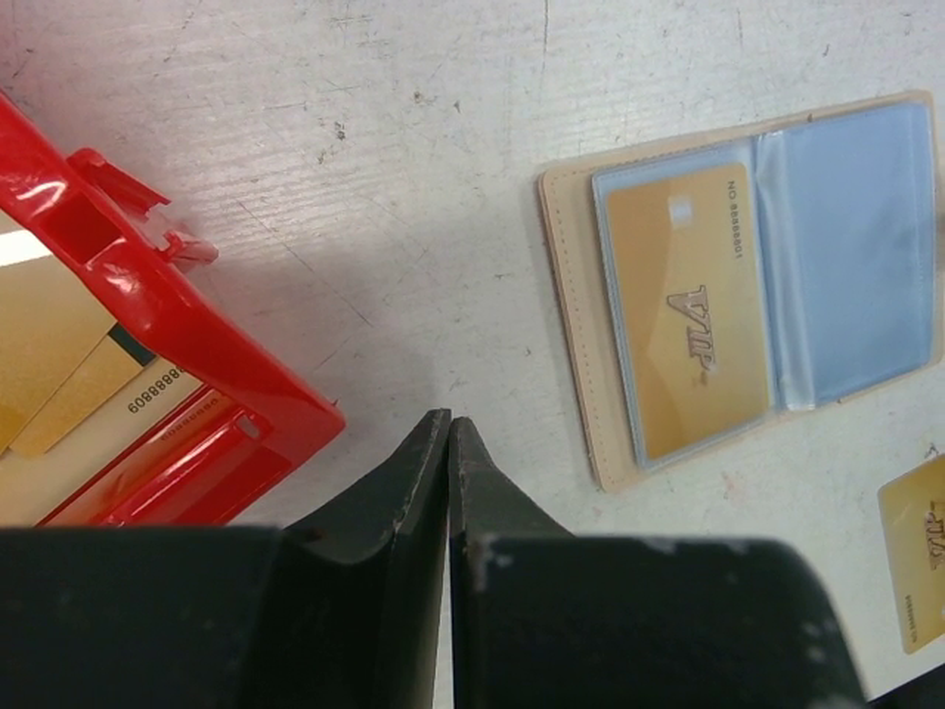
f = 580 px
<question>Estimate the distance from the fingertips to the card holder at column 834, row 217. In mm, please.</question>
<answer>About 153 millimetres</answer>
